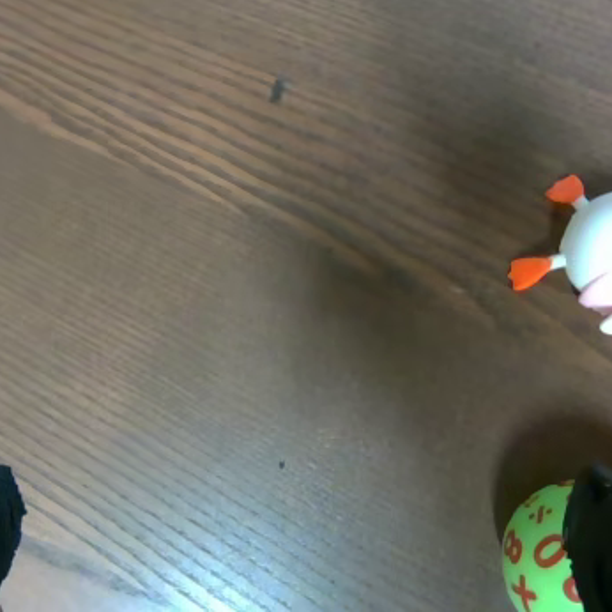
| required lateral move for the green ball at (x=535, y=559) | Right. |
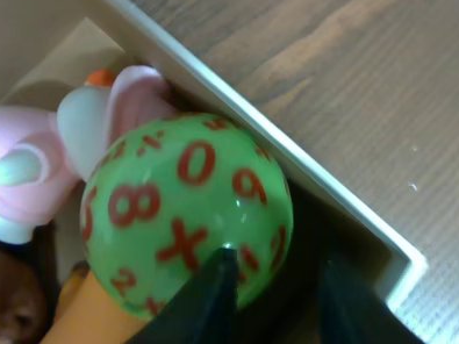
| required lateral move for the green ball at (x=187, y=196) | Left. |
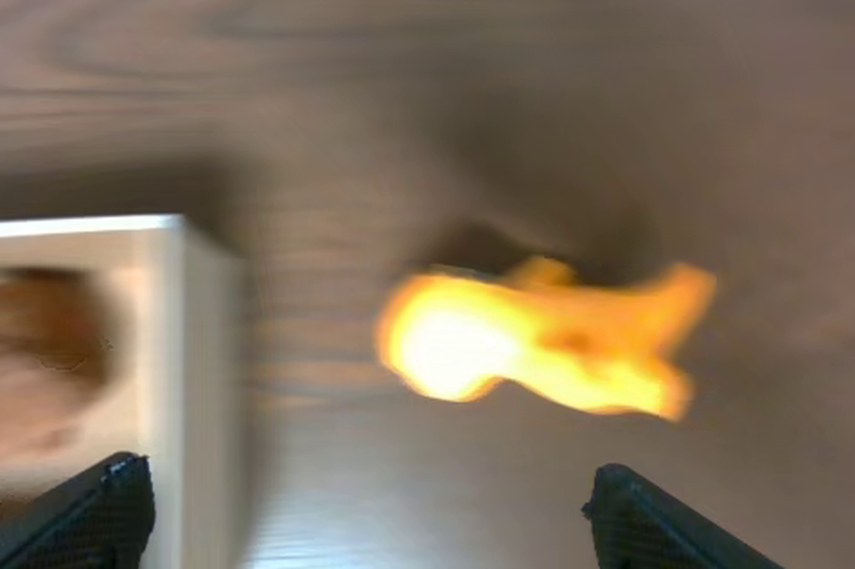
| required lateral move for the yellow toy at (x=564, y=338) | Right. |
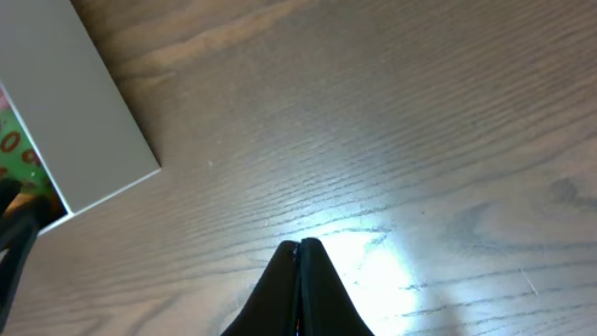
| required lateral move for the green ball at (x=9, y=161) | Left. |
